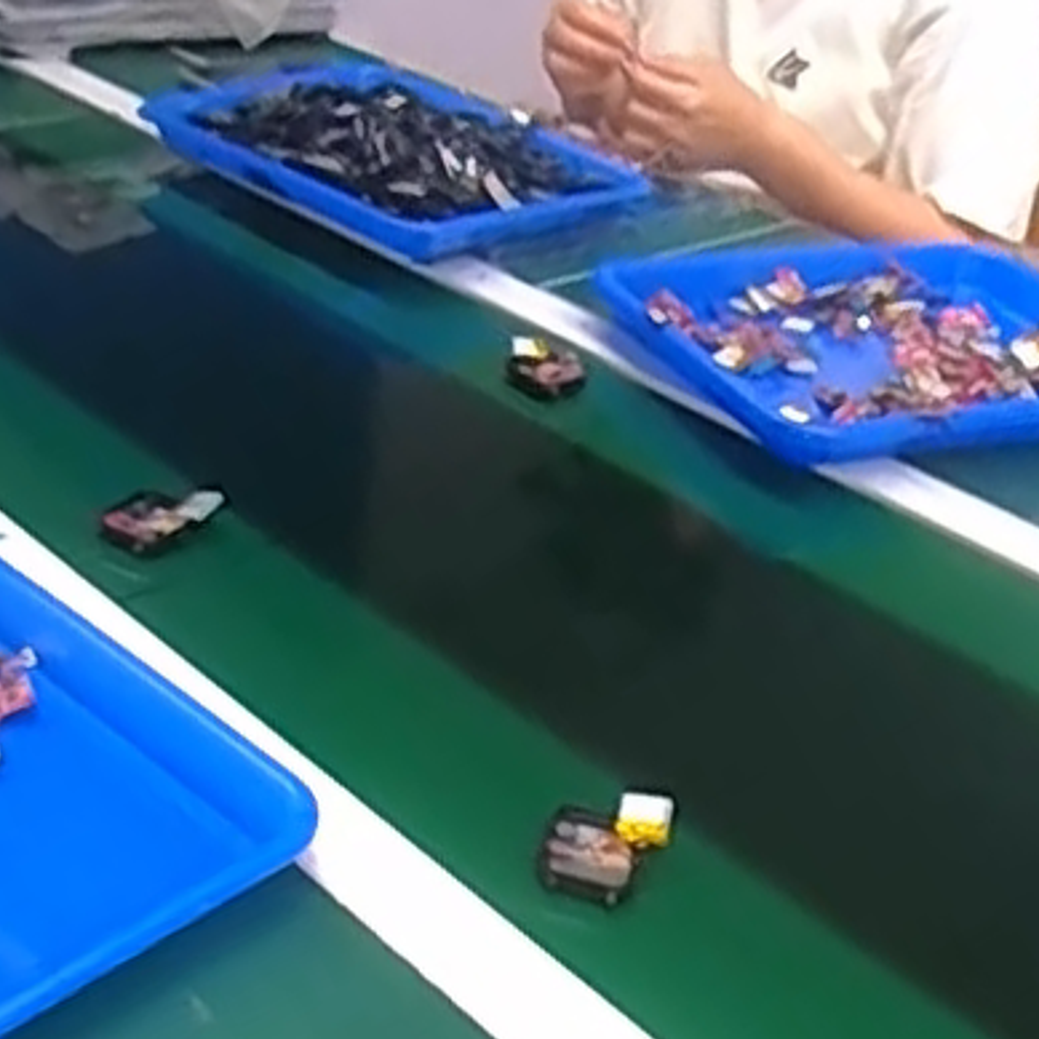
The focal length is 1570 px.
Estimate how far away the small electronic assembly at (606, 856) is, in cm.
59.8
